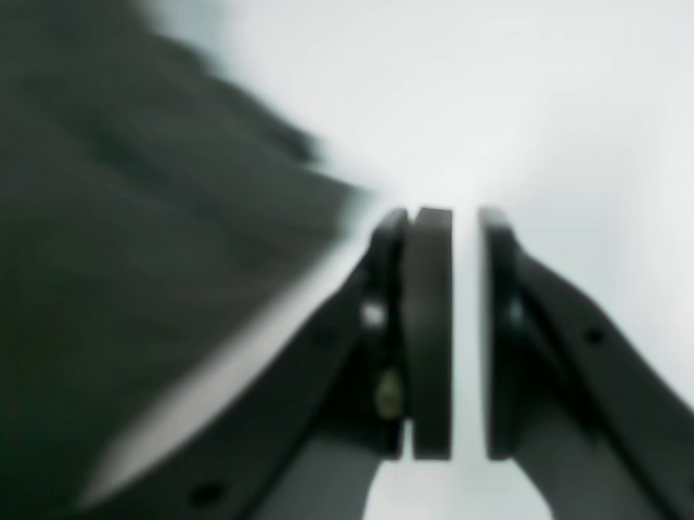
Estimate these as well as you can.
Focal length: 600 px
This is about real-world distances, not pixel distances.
direct distance the spot at pixel (608, 80)–the spot at pixel (53, 209): 24cm
the spot at pixel (143, 387) to the spot at pixel (633, 30) dist: 25cm
the spot at pixel (450, 0) distance from the spot at pixel (7, 2): 21cm
the spot at pixel (633, 30) z distance from camera: 25cm
distant one of the spot at pixel (7, 2), the spot at pixel (450, 0): the spot at pixel (7, 2)
estimated depth of the spot at pixel (53, 209): 27cm
the spot at pixel (196, 268) z-depth: 25cm
